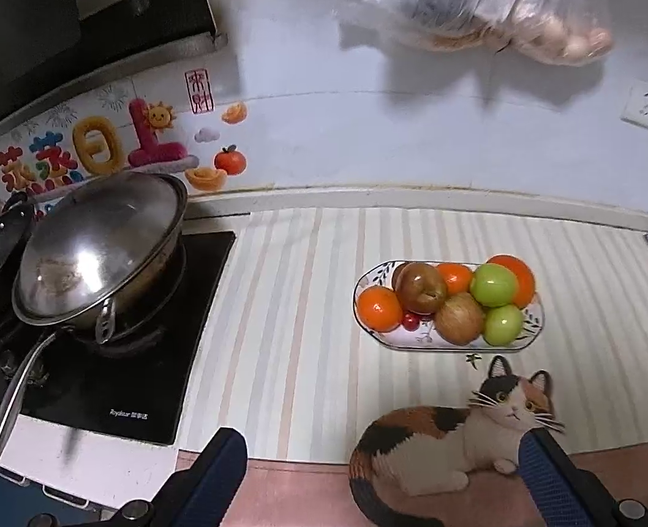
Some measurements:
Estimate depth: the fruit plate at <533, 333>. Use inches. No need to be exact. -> 18 inches
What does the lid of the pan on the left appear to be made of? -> The lid appears to be made of metal.
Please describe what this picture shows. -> The picture shows a kitchen counter with a striped covering, on which a plate of assorted fruit rests near a cat design, with a lidded pan on a black stove to the left and two dark gripper fingers at the lower edge.
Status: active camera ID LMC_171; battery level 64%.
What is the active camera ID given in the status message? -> The active camera ID is LMC_171.
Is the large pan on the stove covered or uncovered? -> The large pan is covered.
